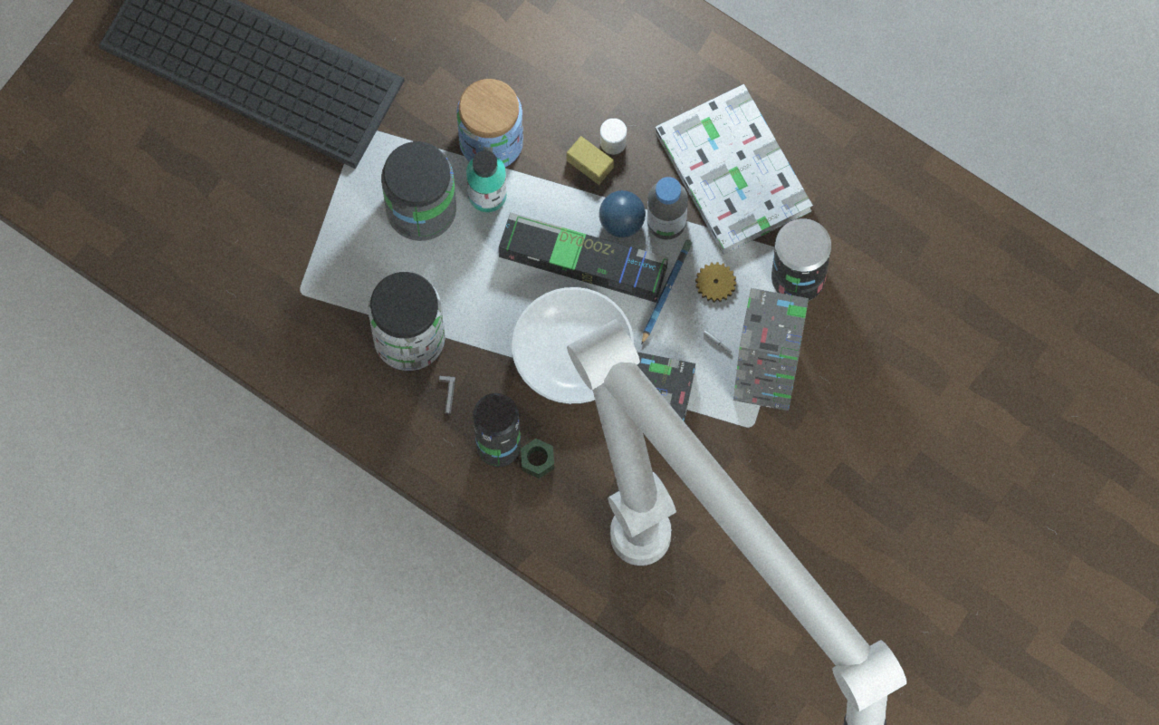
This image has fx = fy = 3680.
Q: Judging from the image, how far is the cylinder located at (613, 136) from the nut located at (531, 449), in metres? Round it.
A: About 0.4 m.
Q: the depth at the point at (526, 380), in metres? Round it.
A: About 4.4 m.
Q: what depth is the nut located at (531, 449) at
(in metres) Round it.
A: About 4.4 m.
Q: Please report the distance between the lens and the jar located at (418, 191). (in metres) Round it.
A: About 4.4 m.
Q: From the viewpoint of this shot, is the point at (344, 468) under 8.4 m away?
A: Yes.
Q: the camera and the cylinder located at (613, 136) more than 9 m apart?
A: No.
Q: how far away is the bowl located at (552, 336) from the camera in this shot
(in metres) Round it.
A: About 4.4 m.
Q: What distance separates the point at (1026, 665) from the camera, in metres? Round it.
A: About 4.3 m.
